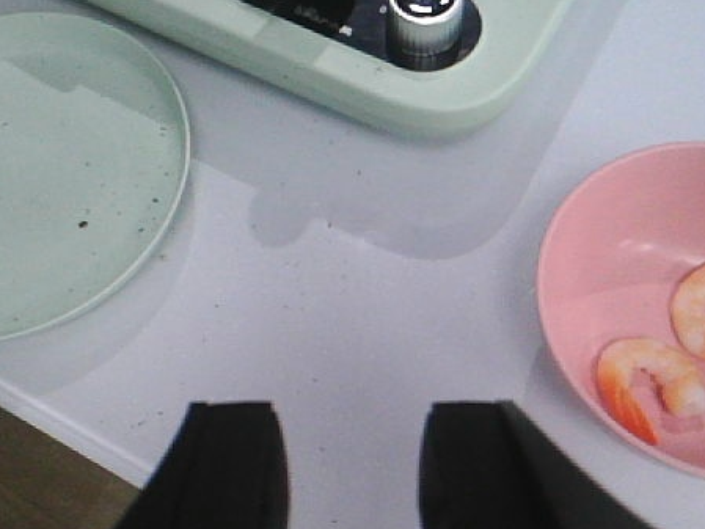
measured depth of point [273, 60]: 35.4 centimetres.
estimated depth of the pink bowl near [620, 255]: 34.5 centimetres.
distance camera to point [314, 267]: 36.7 centimetres.
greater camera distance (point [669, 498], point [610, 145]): Point [610, 145].
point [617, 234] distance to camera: 33.9 centimetres.
